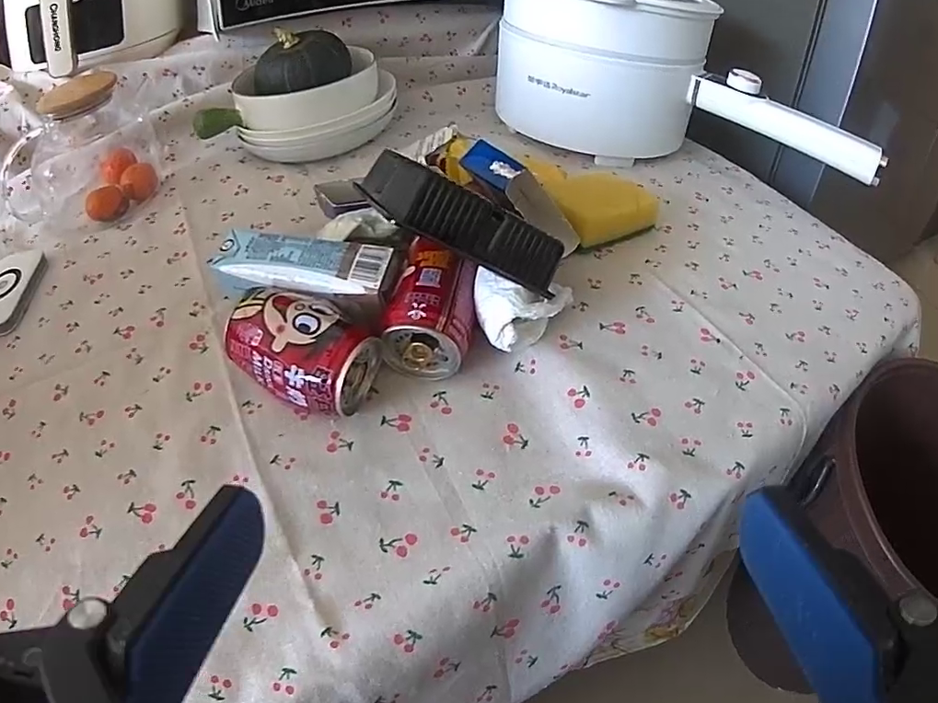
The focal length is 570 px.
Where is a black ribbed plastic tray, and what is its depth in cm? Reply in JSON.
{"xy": [419, 200], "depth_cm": 27.8}
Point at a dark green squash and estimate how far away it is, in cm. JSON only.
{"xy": [306, 58], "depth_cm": 47.4}
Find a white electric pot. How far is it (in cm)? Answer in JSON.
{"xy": [603, 54], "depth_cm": 46.8}
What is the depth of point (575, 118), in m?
0.516
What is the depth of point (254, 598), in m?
0.228
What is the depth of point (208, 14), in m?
0.505
